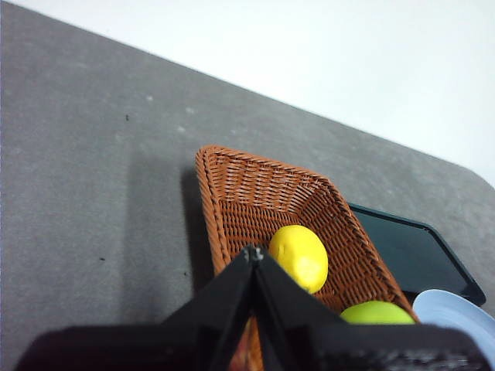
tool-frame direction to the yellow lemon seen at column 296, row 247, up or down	down
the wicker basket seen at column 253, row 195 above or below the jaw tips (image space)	above
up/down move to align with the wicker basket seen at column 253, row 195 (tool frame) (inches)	down 4
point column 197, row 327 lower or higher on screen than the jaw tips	lower
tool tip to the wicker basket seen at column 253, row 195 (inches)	12
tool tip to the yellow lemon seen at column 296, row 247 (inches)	8
